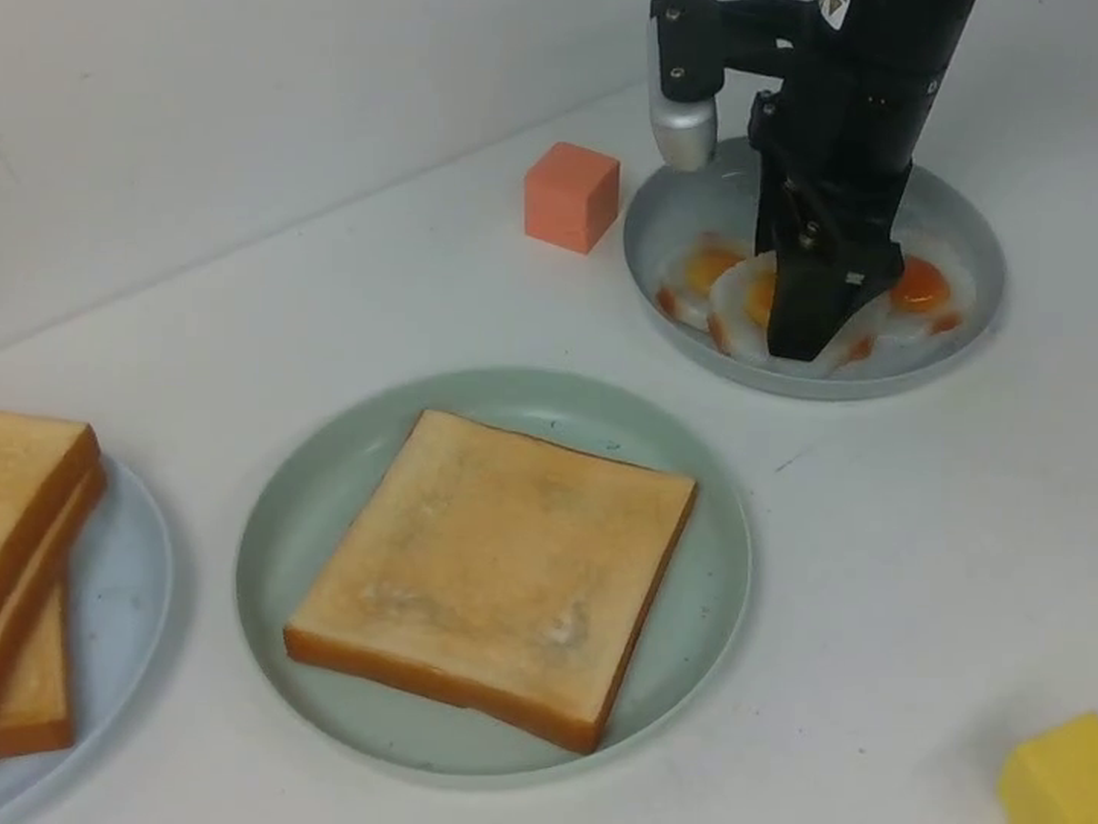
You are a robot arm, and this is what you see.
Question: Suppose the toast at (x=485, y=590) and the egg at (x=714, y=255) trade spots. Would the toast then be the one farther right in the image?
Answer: yes

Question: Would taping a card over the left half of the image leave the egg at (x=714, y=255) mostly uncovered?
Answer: yes

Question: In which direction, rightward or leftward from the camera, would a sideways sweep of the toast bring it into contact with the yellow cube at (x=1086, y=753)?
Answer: rightward

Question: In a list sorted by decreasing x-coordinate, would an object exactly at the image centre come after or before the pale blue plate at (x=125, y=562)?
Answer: before

